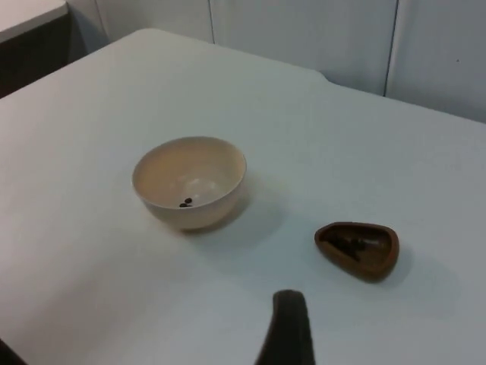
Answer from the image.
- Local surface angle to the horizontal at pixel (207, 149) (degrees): 75°
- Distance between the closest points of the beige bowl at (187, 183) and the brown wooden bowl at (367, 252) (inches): 3.9 inches
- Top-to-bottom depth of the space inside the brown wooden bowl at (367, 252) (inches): 0.8 inches
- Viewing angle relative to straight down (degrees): 51°
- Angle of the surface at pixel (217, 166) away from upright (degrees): 19°
